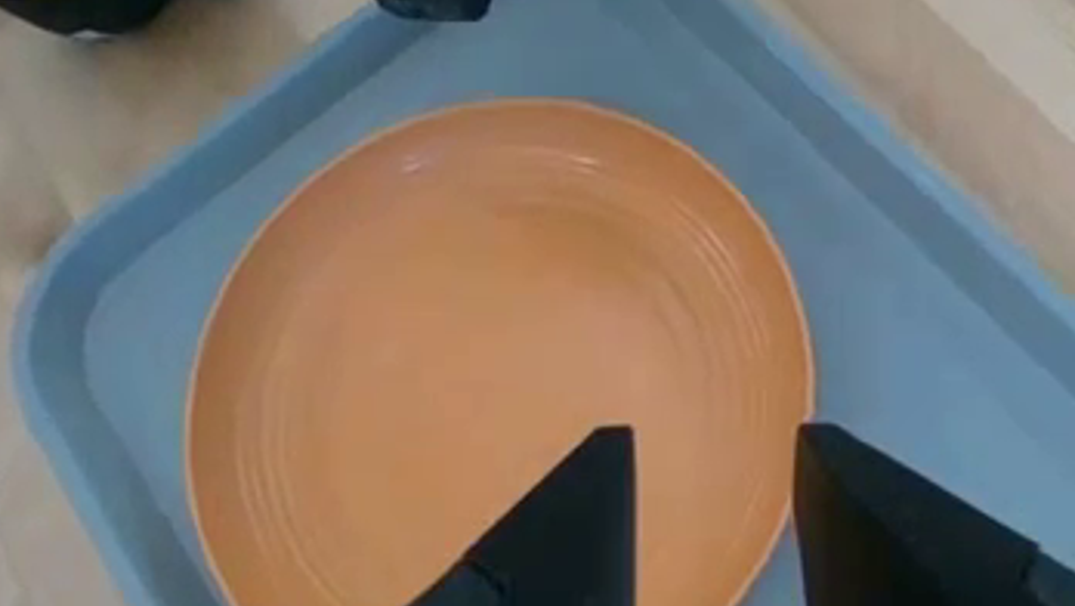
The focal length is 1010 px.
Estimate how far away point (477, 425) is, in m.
0.408
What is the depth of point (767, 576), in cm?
37.9
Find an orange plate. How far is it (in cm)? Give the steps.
Location: (508, 289)
Endpoints: (196, 375), (810, 404)
Size in pixels = √((810 − 196)² + (404 − 375)²) = 615 px
Actual size ≈ 23.9 cm
Distance from the camera = focal length × actual size / size in pixels = 1010 × 23.9 / 615 = 39.3 cm
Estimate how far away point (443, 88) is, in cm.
47.4
